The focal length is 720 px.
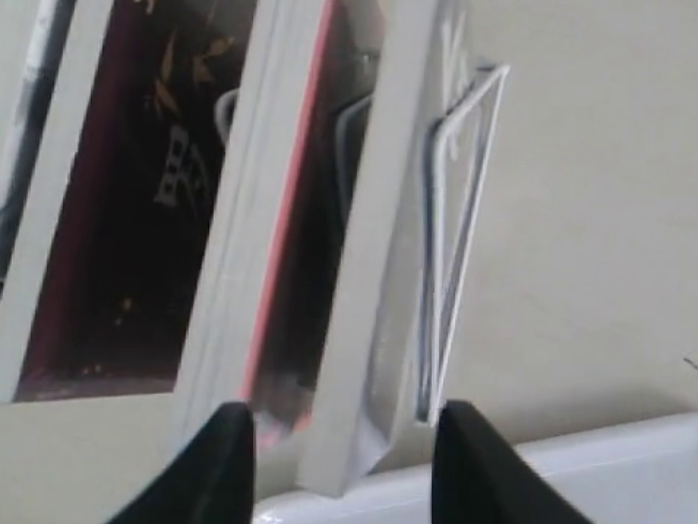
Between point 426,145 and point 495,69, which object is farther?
point 495,69

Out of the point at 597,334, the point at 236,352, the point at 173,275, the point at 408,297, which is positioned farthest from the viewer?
the point at 597,334

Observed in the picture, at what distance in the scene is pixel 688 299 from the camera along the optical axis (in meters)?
0.347

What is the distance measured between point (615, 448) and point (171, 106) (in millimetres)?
252

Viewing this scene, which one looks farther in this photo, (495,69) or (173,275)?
(495,69)

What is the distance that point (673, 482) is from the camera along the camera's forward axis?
1.097ft

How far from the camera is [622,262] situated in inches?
13.98

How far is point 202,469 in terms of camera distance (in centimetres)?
9.2

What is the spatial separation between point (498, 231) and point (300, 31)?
219 millimetres

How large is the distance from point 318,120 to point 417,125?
2.9 cm

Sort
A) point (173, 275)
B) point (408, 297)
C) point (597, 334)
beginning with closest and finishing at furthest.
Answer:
point (408, 297), point (173, 275), point (597, 334)

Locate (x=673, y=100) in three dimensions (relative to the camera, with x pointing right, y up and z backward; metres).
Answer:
(0.161, 0.080, -0.361)

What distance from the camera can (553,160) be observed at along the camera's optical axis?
36.9 centimetres

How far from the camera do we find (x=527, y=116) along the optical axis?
1.231ft

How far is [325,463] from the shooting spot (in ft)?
0.494

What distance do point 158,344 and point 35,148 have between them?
0.250 feet

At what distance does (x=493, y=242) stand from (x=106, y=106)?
0.229 metres

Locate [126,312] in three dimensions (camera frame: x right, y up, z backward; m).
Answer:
(-0.066, -0.015, -0.214)

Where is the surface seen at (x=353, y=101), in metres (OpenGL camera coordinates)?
(0.001, 0.047, -0.210)

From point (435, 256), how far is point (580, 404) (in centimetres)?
18.3

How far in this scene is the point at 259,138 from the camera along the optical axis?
17.1cm

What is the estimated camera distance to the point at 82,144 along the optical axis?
0.602 feet

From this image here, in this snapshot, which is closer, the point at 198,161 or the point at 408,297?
the point at 408,297
